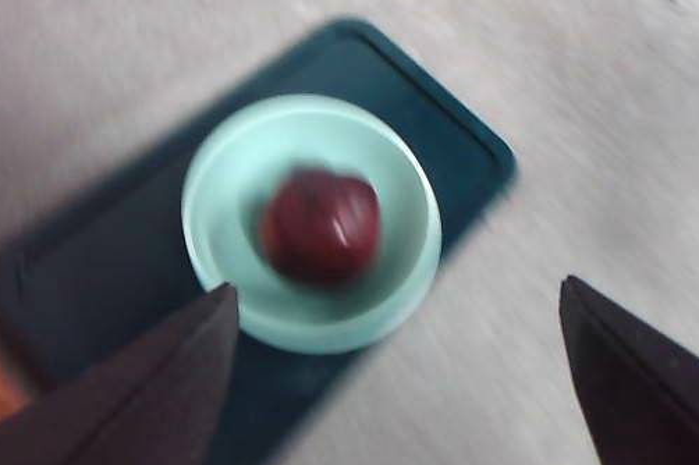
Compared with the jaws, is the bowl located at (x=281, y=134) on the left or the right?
left
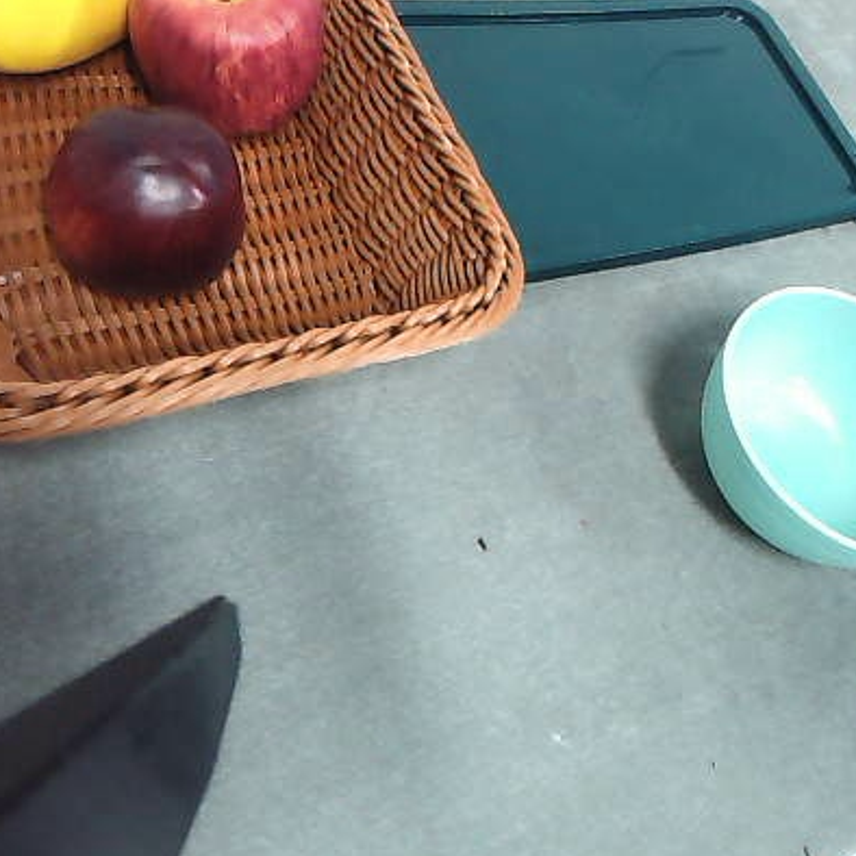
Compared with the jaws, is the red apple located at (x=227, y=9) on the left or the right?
left
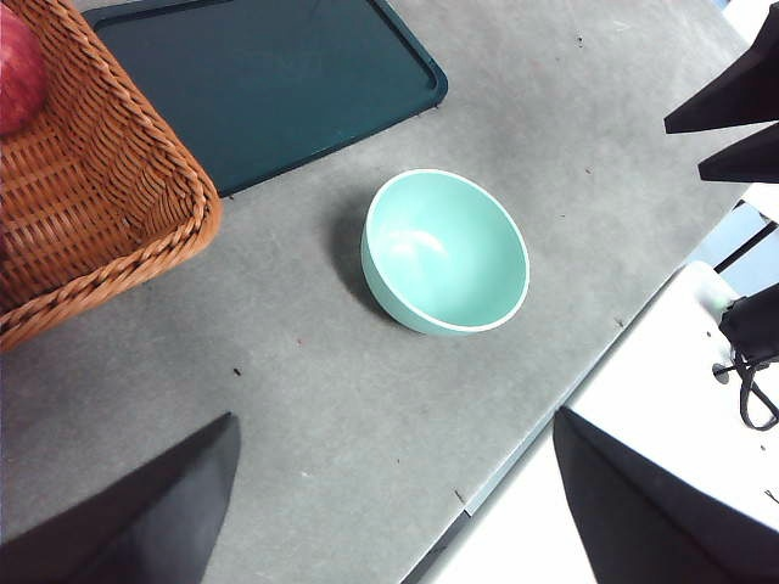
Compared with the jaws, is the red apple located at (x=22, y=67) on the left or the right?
left
